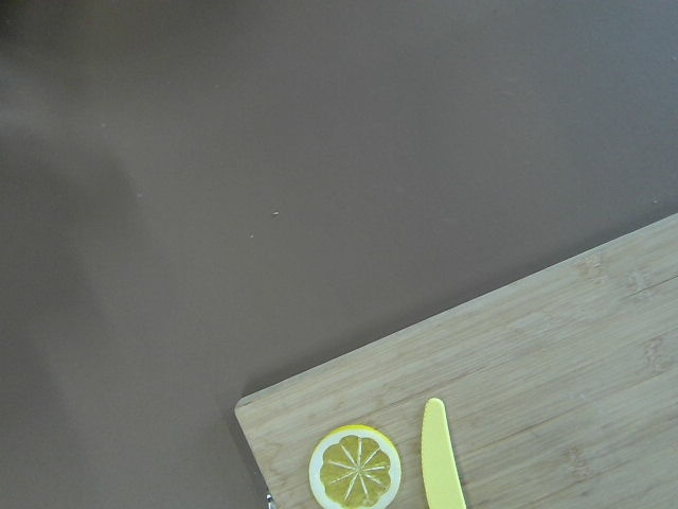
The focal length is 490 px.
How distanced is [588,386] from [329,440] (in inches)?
6.55

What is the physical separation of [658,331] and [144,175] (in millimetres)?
347

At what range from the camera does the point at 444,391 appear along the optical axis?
0.312m

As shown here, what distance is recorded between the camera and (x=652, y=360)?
310 mm

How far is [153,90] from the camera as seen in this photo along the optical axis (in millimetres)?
330

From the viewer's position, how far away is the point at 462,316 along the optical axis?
312 millimetres

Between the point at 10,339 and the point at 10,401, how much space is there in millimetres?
42

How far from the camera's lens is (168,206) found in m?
0.330

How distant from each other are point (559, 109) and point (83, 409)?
1.238ft

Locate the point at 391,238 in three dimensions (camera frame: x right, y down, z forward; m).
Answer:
(0.035, -0.013, 0.329)

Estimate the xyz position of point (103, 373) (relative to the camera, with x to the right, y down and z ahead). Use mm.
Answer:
(-159, 78, 332)

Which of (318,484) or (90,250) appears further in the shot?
(90,250)

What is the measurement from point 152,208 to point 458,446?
9.95 inches

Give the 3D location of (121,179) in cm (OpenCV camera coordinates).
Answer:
(-14.6, -5.2, 33.0)

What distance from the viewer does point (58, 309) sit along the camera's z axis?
1.088 ft

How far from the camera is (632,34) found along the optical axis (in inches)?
12.82

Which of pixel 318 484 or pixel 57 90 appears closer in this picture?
pixel 318 484

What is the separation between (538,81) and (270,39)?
0.180 meters

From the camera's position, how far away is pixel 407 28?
0.327 m

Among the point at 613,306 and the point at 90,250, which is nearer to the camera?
the point at 613,306

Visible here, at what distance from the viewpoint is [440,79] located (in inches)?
12.90
